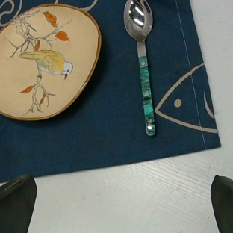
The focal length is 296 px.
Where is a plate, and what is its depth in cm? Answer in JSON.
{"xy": [42, 60], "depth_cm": 45.2}
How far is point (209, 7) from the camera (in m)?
0.411
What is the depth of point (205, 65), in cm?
38.6
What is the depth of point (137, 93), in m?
0.399
